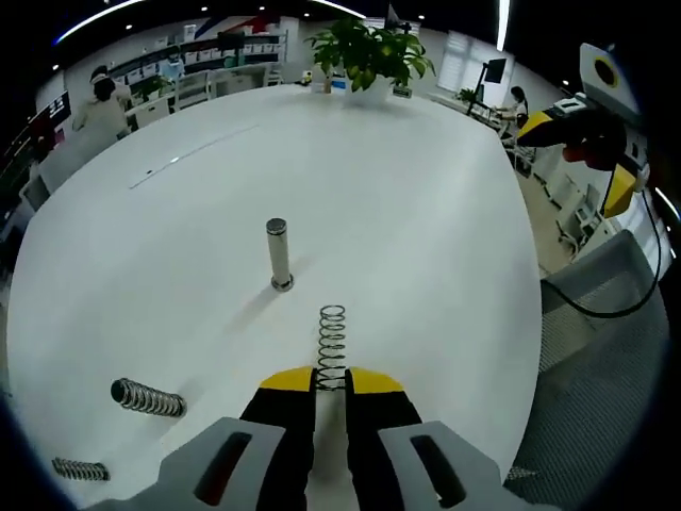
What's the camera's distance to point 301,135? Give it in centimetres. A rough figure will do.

36 cm

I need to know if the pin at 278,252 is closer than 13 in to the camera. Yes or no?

yes

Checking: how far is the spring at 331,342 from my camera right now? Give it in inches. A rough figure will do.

6 in

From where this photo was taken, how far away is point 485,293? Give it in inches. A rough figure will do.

7 in

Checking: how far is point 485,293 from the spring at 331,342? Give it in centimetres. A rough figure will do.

15 cm

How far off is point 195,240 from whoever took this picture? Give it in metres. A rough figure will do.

0.18 m

